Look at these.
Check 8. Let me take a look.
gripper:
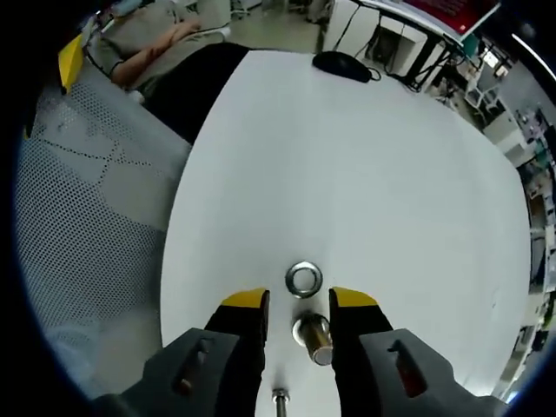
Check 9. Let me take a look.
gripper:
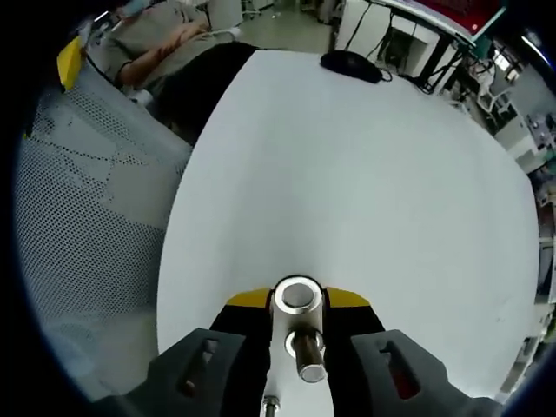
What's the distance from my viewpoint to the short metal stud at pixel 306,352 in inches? 4.1 in
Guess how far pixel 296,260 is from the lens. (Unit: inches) 6.6 in
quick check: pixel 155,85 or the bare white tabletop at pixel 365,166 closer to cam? the bare white tabletop at pixel 365,166
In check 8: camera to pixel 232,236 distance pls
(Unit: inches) 7.0 in
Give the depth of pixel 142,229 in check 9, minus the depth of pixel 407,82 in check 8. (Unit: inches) -4.4 in
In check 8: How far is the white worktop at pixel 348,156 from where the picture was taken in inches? 8.3 in
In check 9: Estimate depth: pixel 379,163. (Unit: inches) 7.8 in
